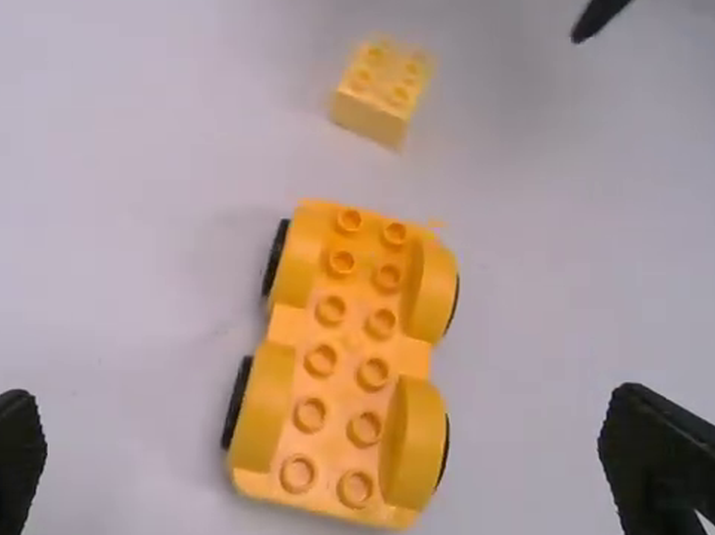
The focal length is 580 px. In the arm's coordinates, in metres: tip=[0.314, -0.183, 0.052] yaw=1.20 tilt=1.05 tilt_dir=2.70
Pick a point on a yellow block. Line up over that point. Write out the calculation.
Yellow block: pixel (341, 434)
Where the gripper would land: (288, 488)
Gap right in the picture ≈ 0.014 m
Gap up in the picture ≈ 0.014 m
Picture right, in the arm's axes = (cos(yaw), sin(yaw)) = (cos(1.20), sin(1.20)) = (0.362, 0.932)
Picture up, in the arm's axes = (-sin(yaw), cos(yaw)) = (-0.932, 0.362)
Move = gap right × picture right + gap up × picture up = 0.014 × (0.362, 0.932) + 0.014 × (-0.932, 0.362) = (-0.008, 0.018) m
Goal = tip + move = (0.314, -0.183) + (-0.008, 0.018) = (0.306, -0.165) m
Length of the move = √((-0.008)² + 0.018²) = 0.01970 m
Already lined up (within 0.02 m)? 0.01970 < 0.02, so yes
